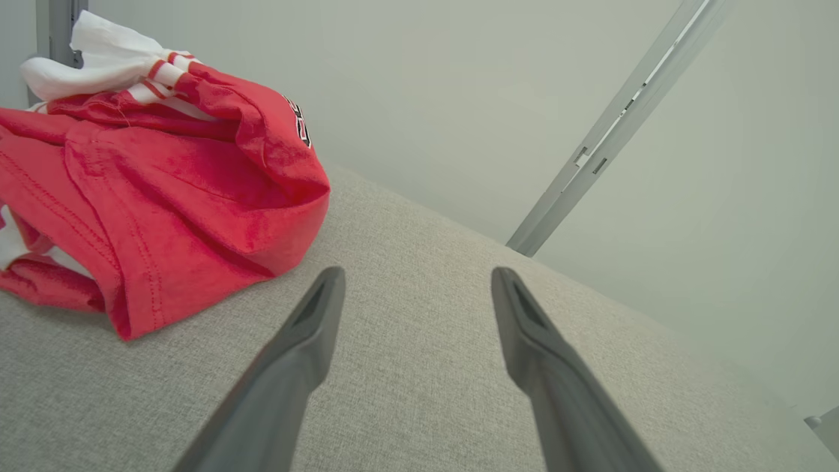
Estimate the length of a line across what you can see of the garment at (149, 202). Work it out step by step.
Physical size: about 18.6 cm
Endpoints: (72, 34), (199, 311)
Size in pixels = sqrt((199 - 72)^2 + (311 - 34)^2) = 305 px
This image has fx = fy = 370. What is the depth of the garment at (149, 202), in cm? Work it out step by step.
Depth = focal length * physical size / size in pixels = 370 * 18.6 / 305 = 22.6 cm
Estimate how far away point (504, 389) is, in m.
0.277
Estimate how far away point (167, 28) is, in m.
0.658
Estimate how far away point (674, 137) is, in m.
0.675
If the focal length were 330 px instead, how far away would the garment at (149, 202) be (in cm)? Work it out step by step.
Depth = focal length * physical size / size in pixels = 330 * 18.6 / 305 = 20.1 cm
